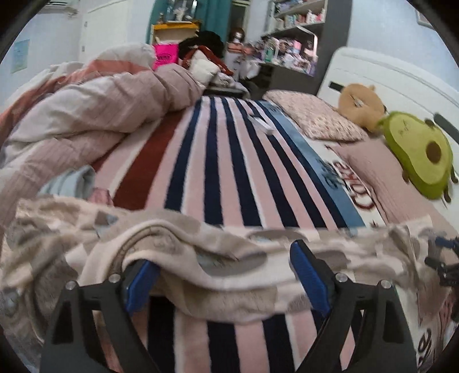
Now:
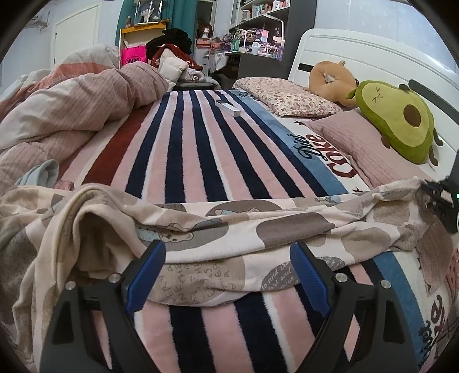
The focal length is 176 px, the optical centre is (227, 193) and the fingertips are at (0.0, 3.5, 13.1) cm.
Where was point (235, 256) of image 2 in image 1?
[272, 285]
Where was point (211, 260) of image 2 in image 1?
[251, 287]
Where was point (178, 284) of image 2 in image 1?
[222, 306]
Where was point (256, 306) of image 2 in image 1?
[279, 324]
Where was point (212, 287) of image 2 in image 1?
[249, 309]
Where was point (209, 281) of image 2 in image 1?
[247, 304]
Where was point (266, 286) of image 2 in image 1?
[290, 309]
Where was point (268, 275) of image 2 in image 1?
[293, 301]
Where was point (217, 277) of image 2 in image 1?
[253, 300]
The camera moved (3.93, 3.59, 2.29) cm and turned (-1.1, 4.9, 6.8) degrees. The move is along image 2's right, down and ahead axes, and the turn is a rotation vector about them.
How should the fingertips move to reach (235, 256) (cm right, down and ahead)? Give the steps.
Same point in image 1: (272, 285)
Lens distortion: too large to triangulate
Depth by eye ≈ 16.9 cm
Right of the camera ≈ 0.8 cm
Down from the camera ≈ 6.3 cm
Offset = (right, down, depth) − fingertips = (0.8, 6.3, 16.9) − (0.0, 3.5, 13.1) = (0.8, 2.8, 3.8) cm
Between the fingers? no
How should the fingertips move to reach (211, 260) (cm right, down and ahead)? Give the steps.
Same point in image 1: (251, 287)
Lens distortion: too large to triangulate
Depth by eye ≈ 16.5 cm
Right of the camera ≈ -1.6 cm
Down from the camera ≈ 6.7 cm
Offset = (right, down, depth) − fingertips = (-1.6, 6.7, 16.5) − (0.0, 3.5, 13.1) = (-1.6, 3.2, 3.4) cm
Between the fingers? no
